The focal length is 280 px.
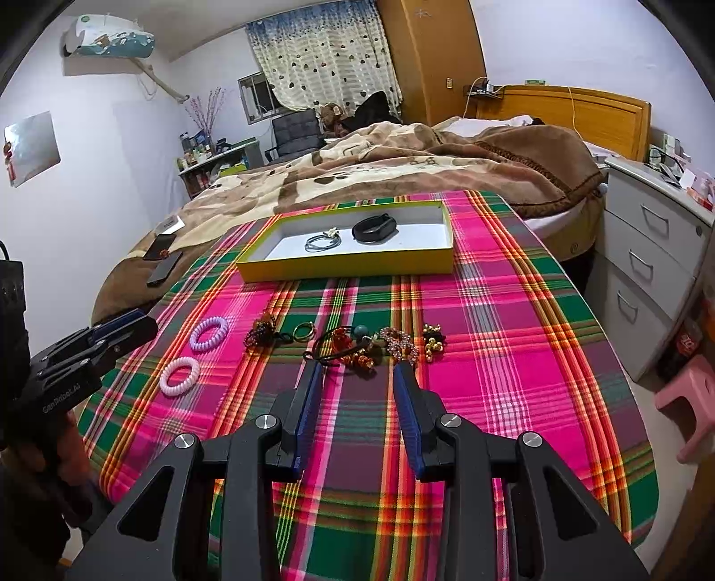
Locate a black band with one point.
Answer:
(371, 227)

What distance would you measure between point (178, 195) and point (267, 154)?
0.93 meters

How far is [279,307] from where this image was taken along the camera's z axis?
1.010 feet

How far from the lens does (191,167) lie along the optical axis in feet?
6.70

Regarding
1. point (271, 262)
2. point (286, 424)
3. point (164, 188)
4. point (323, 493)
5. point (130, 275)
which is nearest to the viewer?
point (286, 424)

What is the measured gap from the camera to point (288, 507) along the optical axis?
136 millimetres

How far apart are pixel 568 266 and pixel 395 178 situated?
0.64m

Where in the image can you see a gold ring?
[304, 331]

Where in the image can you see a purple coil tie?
(210, 333)

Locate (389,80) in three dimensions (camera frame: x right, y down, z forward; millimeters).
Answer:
(324, -2102, 1996)

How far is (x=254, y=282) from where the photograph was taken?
362mm

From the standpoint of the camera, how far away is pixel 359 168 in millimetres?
1013

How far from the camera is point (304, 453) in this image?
74 millimetres

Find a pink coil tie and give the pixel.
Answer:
(180,376)

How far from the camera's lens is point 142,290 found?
0.60 metres

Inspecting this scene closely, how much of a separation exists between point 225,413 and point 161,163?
257.0 centimetres

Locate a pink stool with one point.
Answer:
[701, 387]

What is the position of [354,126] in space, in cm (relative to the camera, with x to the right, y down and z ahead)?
(-0.9, -156.5, 212.5)

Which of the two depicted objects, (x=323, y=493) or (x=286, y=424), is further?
(x=323, y=493)

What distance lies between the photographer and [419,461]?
68mm

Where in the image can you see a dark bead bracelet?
(262, 333)

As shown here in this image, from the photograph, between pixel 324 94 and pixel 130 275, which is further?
pixel 324 94

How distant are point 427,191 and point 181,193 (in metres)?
2.38
